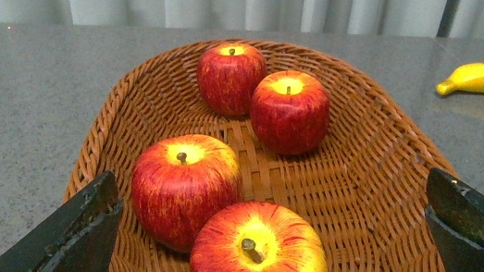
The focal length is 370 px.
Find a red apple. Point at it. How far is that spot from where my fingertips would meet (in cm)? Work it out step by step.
Where the fingertips would meet: at (264, 174), depth ≈ 10.2 cm
Red apple: at (230, 68), depth ≈ 34.4 cm
Forward = object depth - fingertip depth = 34.4 - 10.2 = 24.2 cm
Right of the fingertips ≈ -1.0 cm
Down from the fingertips ≈ -4.8 cm
Total distance = sqrt(forward^2 + right^2 + down^2) = sqrt(24.2^2 + (-1.0)^2 + (-4.8)^2) = 24.7 cm
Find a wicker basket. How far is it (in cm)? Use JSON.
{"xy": [358, 188], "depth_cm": 29.3}
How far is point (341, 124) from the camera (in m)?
0.346
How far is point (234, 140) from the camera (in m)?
0.352
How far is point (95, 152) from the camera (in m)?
0.248
